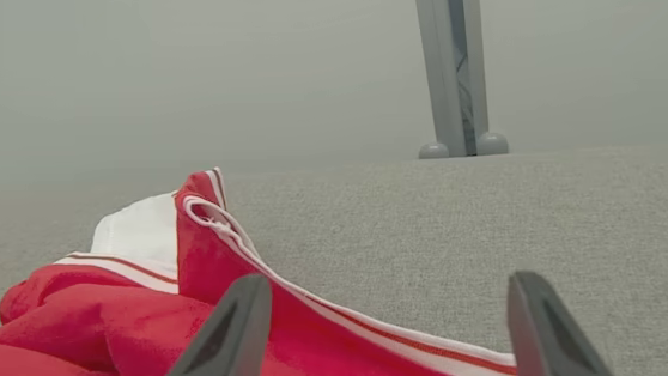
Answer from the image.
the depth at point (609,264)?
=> 11.2 in
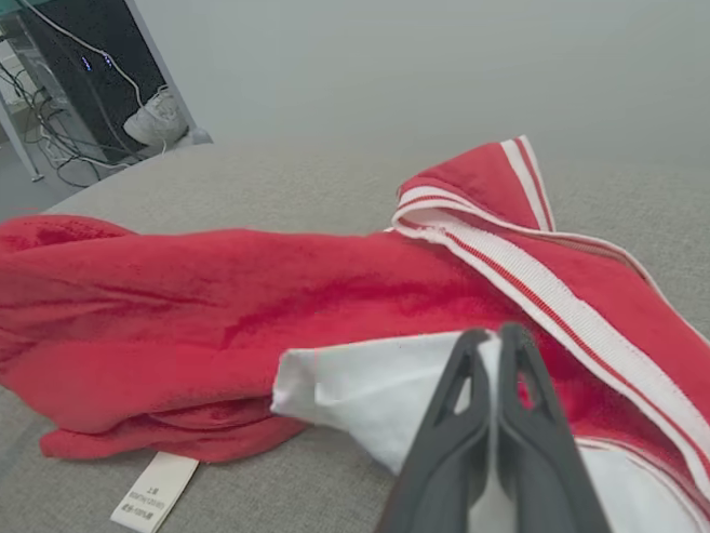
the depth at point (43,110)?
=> 76.9 in
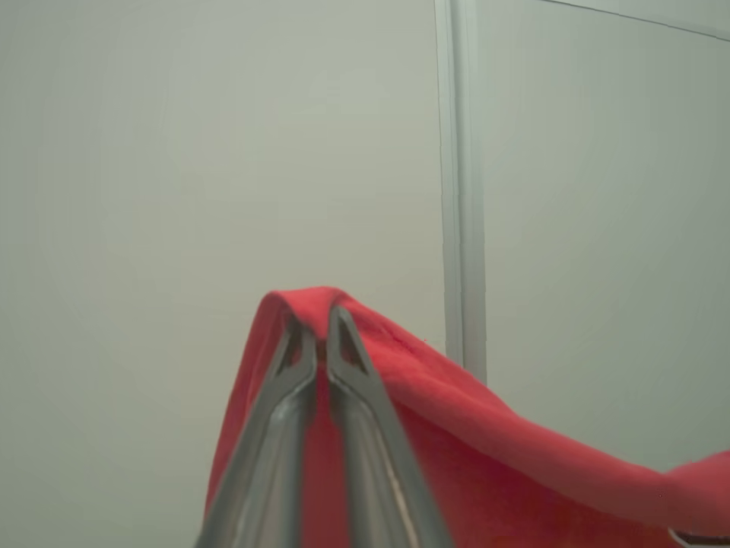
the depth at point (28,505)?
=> 14.3 in
